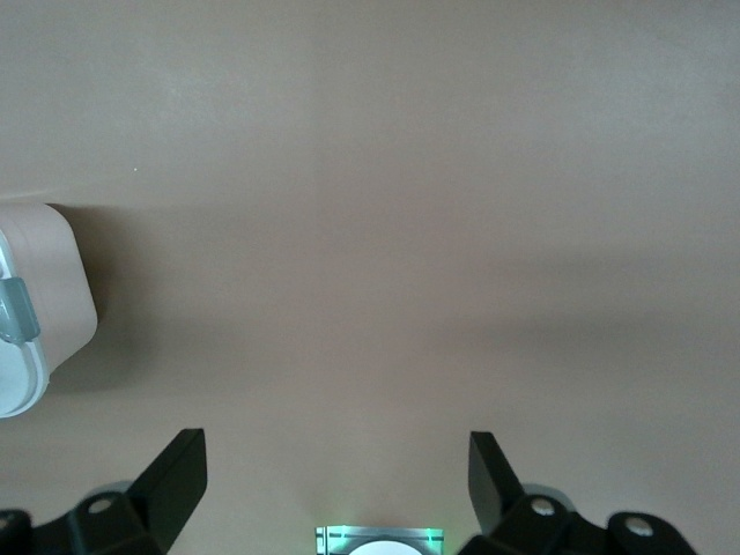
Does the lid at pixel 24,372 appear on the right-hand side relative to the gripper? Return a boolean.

false

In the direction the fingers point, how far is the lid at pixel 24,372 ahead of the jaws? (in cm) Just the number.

28.4

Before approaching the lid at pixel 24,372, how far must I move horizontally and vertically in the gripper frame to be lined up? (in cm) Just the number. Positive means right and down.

(-34.1, 6.8)

